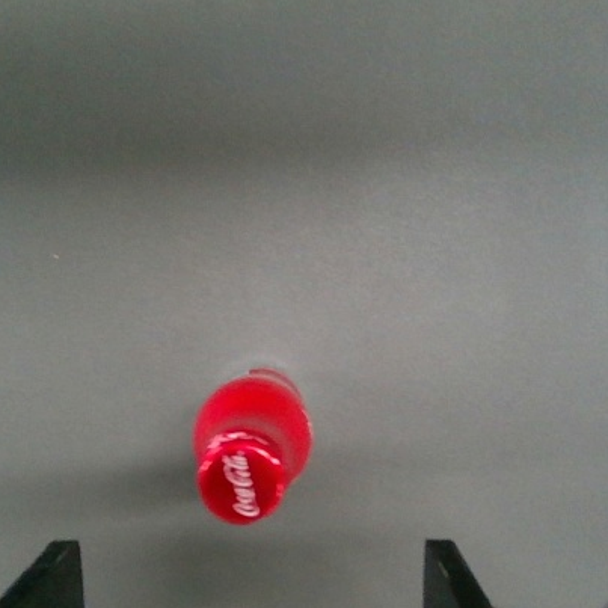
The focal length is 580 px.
1. does the gripper's pointing line pass within 4 cm of the red bottle
Options: No | Yes
Yes
